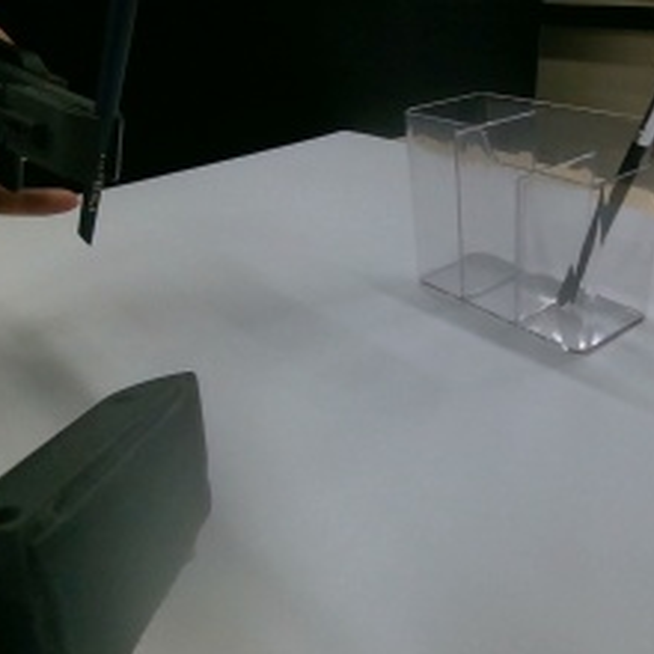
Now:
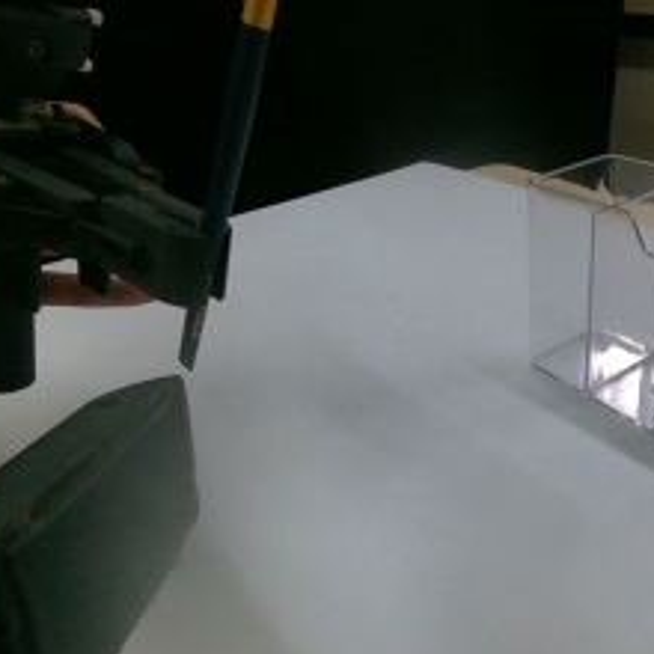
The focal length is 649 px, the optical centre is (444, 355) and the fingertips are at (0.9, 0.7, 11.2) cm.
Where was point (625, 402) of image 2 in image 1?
[497, 305]
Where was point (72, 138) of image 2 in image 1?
out of view
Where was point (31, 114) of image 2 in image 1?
out of view
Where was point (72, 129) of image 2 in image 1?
out of view
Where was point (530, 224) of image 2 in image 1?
[409, 155]
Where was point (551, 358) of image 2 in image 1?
[438, 276]
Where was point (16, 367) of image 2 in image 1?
out of view
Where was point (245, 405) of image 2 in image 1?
[161, 318]
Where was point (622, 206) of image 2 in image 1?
[478, 126]
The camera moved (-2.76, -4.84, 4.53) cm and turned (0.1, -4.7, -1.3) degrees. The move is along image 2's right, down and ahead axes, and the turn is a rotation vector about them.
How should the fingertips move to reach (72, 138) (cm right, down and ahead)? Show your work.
Match in image 1: out of view, so can't triangulate
Depth by eye ~ 23.4 cm
Right of the camera = (x - centre x) * depth / focal length = (72 - 444) * 23.4 / 649 = -13.4 cm
Down from the camera = (y - centre y) * depth / focal length = (138 - 355) * 23.4 / 649 = -7.8 cm
Offset = (right, down, depth) - fingertips = (-13.4, -7.8, 23.4) - (0.9, 0.7, 11.2) = (-14.3, -8.5, 12.2) cm
Between the fingers? no
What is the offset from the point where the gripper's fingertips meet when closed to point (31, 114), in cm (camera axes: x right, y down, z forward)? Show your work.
Match in image 1: out of view, so can't triangulate
Depth by eye ~ 22.7 cm
Right of the camera ~ -14.6 cm
Down from the camera ~ -8.5 cm
Offset = (right, down, depth) - fingertips = (-14.6, -8.5, 22.7) - (0.9, 0.7, 11.2) = (-15.5, -9.2, 11.5) cm
Between the fingers? no
